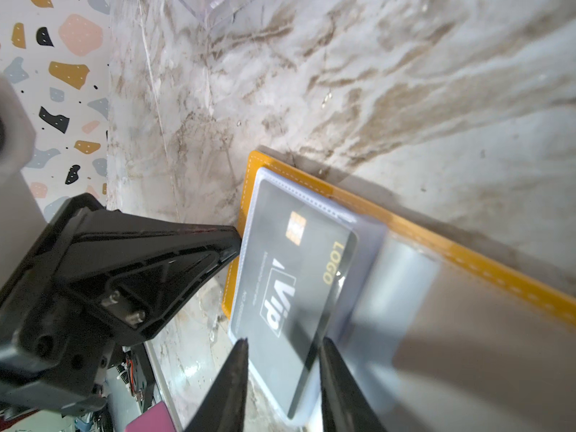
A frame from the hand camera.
- what depth is point [58, 358] at
A rough figure will do.
- That's 10 centimetres.
- What's the z-distance of point [67, 229] from the camera? A rough figure will do.
- 13 centimetres, roughly.
- Now determine: point [262, 177] or point [19, 19], which is farther from the camera?
- Point [19, 19] is farther.
- In terms of depth, which comes first from the camera: point [294, 64] or point [206, 199]?
- Pretty sure it's point [294, 64].
- Depth of point [230, 122] from the viewer? A rough figure will do.
- Its depth is about 15 centimetres.
- distance from point [67, 229] to point [294, 64]? A rough figure will do.
- Best guess: 15 centimetres.
- dist point [206, 199] to point [230, 122]? A rough figure will do.
- The distance is about 6 centimetres.
